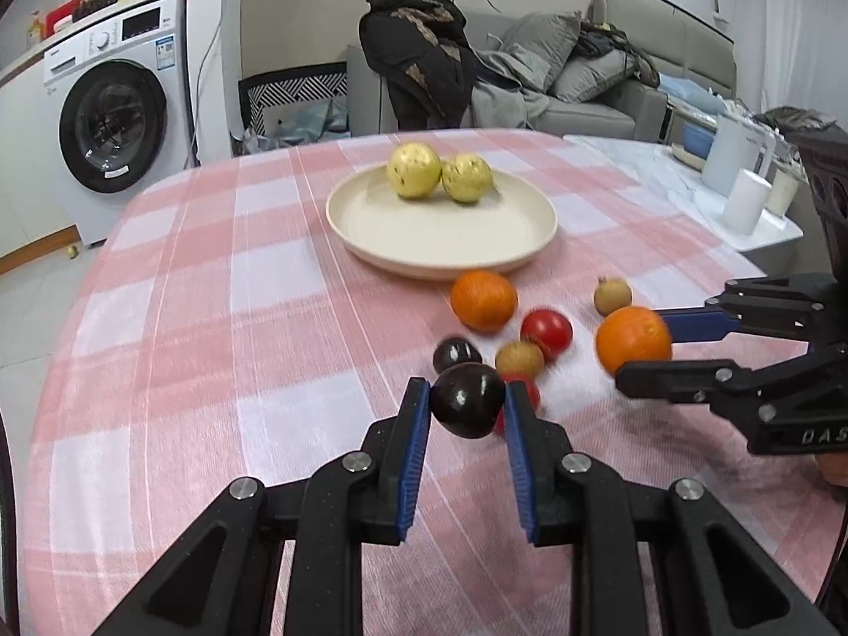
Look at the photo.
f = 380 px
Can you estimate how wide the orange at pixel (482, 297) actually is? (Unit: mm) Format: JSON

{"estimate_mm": 39}

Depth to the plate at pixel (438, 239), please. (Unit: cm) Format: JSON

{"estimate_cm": 31.0}

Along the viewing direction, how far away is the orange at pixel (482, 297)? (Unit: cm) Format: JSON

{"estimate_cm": 21.7}

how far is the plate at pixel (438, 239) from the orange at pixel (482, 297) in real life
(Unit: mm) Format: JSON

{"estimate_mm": 109}

